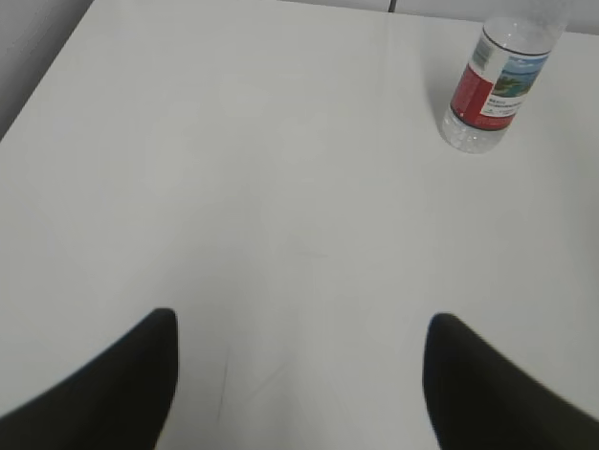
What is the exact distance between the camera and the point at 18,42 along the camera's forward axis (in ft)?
1.731

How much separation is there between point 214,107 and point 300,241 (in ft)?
0.637

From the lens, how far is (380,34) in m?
0.622

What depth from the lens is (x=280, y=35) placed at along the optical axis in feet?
1.964

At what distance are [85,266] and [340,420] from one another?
8.79 inches

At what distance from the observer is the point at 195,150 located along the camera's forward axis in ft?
1.504

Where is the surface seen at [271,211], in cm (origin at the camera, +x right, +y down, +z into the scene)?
(-2.5, -1.2, 42.1)

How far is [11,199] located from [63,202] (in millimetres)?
43

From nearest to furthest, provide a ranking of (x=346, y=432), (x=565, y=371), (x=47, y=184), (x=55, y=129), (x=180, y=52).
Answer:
1. (x=346, y=432)
2. (x=565, y=371)
3. (x=47, y=184)
4. (x=55, y=129)
5. (x=180, y=52)

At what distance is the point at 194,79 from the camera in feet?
1.732

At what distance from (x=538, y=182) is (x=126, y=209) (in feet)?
1.290

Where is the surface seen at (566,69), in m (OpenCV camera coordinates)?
(0.343, -0.200, 0.604)

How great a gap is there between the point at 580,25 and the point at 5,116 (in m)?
0.764

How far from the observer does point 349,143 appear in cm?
48.5

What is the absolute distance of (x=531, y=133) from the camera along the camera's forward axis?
1.699ft

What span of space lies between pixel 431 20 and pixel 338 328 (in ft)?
1.628

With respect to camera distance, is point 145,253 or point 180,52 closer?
point 145,253

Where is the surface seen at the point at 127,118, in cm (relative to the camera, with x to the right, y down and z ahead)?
(-17.5, -10.9, 47.9)

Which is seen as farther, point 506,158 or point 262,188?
point 506,158

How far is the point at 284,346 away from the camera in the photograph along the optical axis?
13.60 inches

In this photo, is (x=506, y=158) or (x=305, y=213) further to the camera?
(x=506, y=158)

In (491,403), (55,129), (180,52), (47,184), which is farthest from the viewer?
(180,52)

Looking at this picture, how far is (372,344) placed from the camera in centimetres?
35.2
